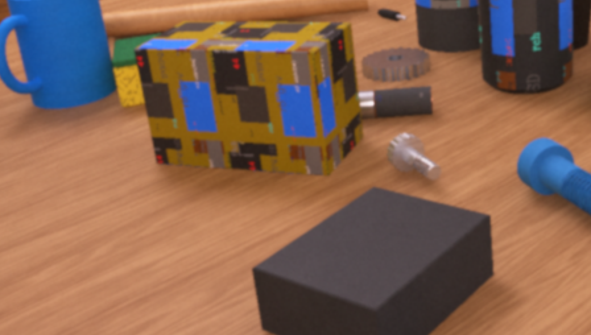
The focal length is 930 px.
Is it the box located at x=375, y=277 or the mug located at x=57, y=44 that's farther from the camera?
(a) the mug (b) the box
(a) the mug

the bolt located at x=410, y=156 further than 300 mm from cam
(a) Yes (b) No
(a) Yes

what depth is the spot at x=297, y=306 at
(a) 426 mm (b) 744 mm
(a) 426 mm

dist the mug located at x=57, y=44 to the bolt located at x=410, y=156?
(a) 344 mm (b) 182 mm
(a) 344 mm

